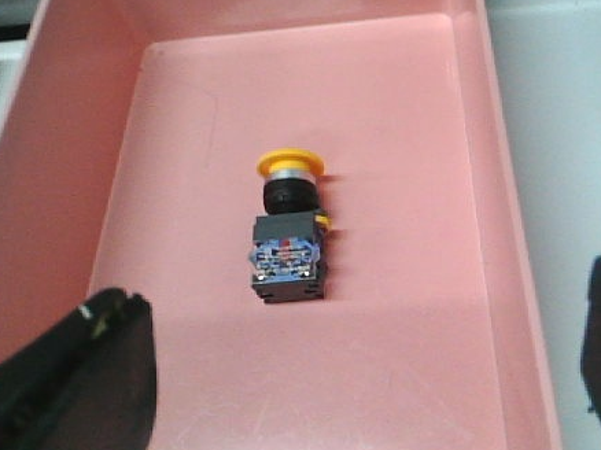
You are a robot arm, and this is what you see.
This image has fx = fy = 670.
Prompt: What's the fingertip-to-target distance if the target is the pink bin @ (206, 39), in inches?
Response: ~15.2 inches.

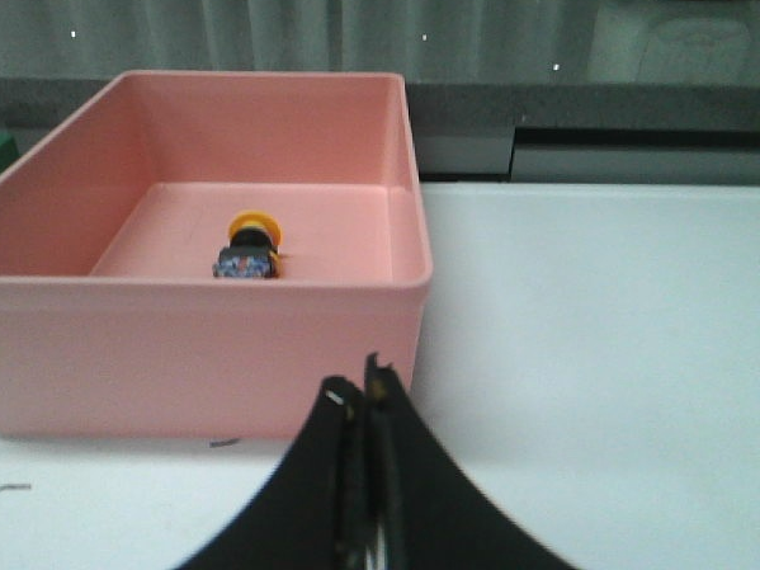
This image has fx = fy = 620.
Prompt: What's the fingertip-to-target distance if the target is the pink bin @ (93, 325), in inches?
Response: ~8.3 inches.

